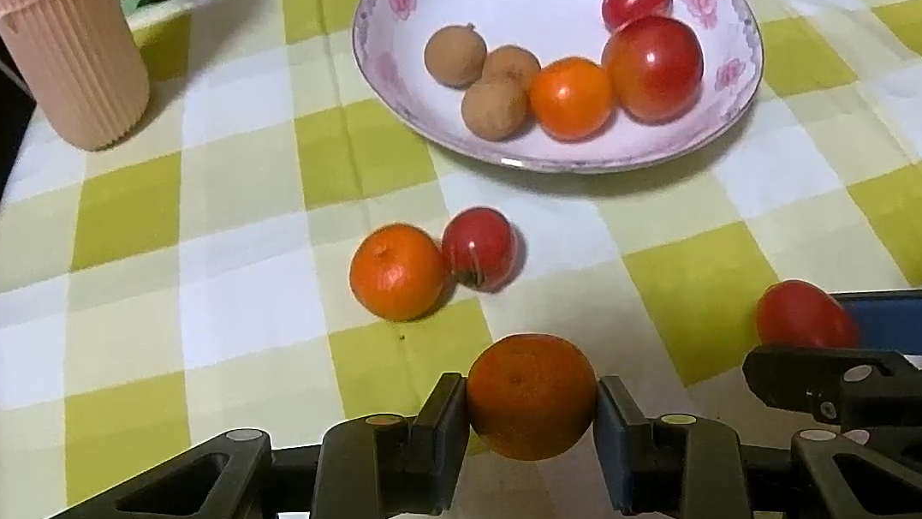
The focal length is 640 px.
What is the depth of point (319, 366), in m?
0.208
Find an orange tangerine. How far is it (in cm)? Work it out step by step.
Pixel: (532, 394)
Endpoints: (532, 334), (532, 461)
Span in the image = 461 − 334 = 127 px
True span ≈ 3.0 cm
Depth = focal length × true span / span in the image = 640 × 3.0 / 127 = 15.1 cm
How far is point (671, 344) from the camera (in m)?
0.219
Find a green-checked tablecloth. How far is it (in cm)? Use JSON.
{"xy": [835, 144], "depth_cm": 27.5}
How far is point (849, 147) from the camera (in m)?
0.274
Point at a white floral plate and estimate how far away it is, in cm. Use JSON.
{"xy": [400, 7], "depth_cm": 28.5}
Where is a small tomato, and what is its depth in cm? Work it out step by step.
Pixel: (478, 246)
Endpoints: (455, 218), (510, 280)
Span in the image = √((510 − 455)² + (280 − 218)²) = 83 px
True span ≈ 2.9 cm
Depth = focal length × true span / span in the image = 640 × 2.9 / 83 = 22.4 cm
